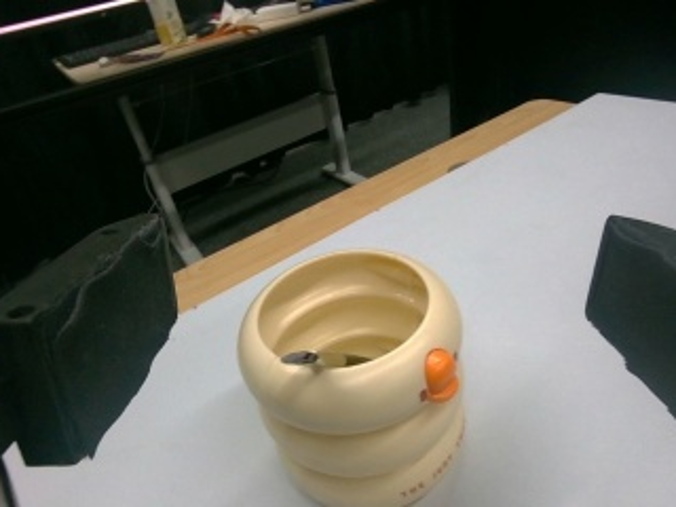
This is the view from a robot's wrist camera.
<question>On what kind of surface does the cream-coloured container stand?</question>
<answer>A pale, light-grey tabletop.</answer>
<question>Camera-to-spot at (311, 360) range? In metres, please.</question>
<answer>Its depth is about 0.159 m.</answer>
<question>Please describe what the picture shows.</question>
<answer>A cream-coloured, ringed container with an orange beak-like protrusion stands on a pale surface between two dark gripper fingers, with a cluttered desk in the dark background.</answer>
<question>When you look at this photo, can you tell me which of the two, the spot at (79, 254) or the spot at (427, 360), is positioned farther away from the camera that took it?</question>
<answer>It would be the spot at (427, 360).</answer>
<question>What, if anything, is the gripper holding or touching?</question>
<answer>Nothing; the gripper is open.</answer>
